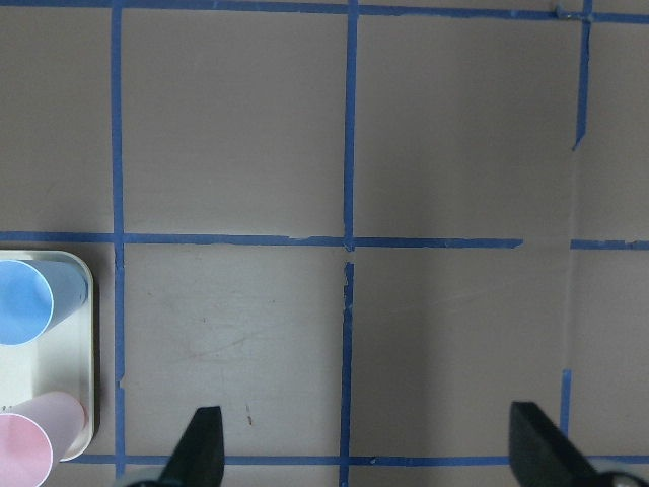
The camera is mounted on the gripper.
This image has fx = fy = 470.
The cup at (34, 303) is how far from the camera (centimetres)? 47.6 centimetres
Which direction, left or right, aligns the end effector with the cup at (34, 303)? left
